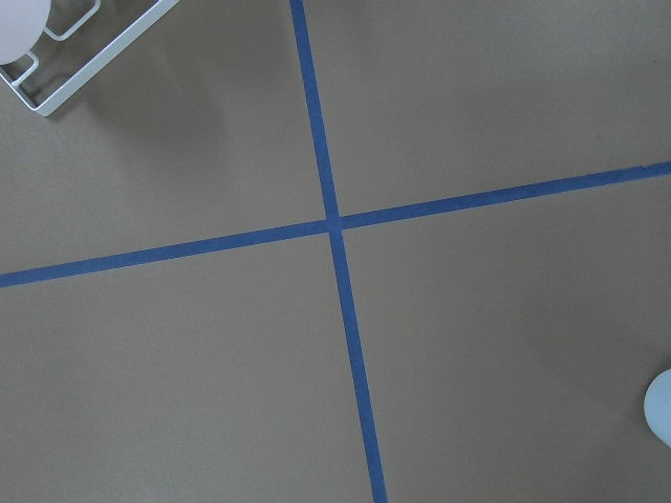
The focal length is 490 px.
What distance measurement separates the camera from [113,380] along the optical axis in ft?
1.206

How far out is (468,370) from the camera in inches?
14.11

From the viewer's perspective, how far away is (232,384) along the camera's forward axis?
36.4 cm

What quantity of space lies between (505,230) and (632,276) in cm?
9.8

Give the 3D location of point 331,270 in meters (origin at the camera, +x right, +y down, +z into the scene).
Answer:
(-0.003, 0.012, 0.365)

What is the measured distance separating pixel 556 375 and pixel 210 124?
31.9 cm

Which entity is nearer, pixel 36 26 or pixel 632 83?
pixel 36 26

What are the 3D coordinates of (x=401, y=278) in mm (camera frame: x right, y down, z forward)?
(48, 18, 363)

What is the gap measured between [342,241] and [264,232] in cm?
5.9

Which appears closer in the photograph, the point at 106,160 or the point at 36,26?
the point at 36,26

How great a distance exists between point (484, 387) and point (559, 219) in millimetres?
136

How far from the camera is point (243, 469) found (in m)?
0.362

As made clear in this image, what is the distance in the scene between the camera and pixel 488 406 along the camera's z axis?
14.06 inches

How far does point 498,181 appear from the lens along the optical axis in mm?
364

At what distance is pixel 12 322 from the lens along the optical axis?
37.2cm

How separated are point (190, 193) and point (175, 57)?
0.349 ft

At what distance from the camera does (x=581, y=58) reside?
14.41 inches

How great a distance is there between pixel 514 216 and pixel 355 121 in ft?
0.453

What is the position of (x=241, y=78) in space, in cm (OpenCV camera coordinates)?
(-7.2, -13.5, 37.3)

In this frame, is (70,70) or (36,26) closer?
(36,26)

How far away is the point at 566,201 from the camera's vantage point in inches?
14.23
